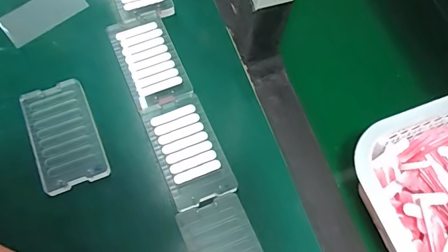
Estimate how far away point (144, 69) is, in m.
0.447
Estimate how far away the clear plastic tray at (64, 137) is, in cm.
41.6
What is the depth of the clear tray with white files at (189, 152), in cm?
41.1
